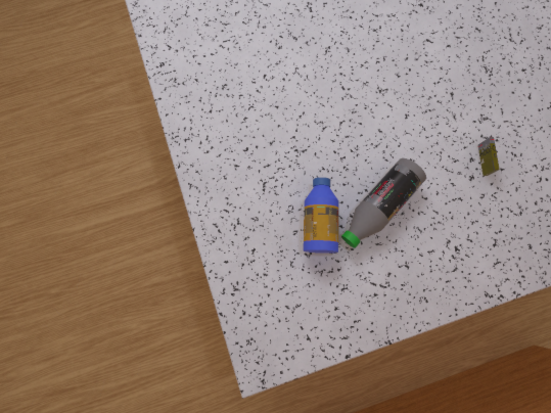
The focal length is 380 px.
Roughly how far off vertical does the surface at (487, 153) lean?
2°
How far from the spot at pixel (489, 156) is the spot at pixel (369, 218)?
25.0 cm
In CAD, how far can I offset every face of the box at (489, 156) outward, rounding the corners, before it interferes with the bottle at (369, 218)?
11.8 cm
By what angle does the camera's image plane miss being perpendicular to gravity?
12°
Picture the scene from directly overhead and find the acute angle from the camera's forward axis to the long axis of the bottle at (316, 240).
0°
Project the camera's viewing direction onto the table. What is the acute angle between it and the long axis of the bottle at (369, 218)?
40°
